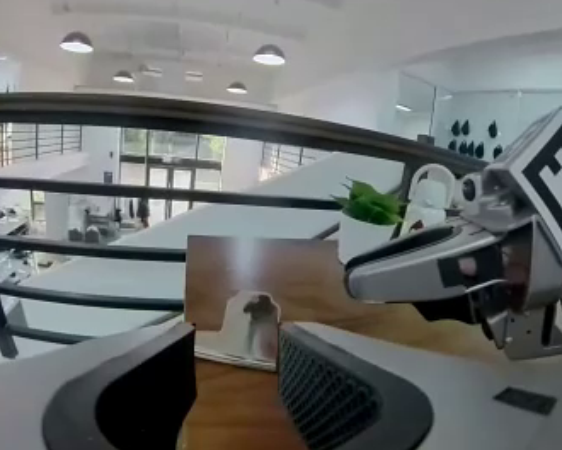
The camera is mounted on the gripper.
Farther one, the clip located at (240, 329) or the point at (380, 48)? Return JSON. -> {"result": "point at (380, 48)"}
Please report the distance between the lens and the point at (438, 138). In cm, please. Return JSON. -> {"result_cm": 413}
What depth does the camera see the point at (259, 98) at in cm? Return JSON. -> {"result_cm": 570}
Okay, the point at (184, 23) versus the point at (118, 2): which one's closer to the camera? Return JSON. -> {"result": "point at (118, 2)"}
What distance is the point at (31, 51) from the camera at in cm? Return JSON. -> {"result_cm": 278}
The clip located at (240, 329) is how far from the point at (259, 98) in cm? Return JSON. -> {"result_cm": 630}
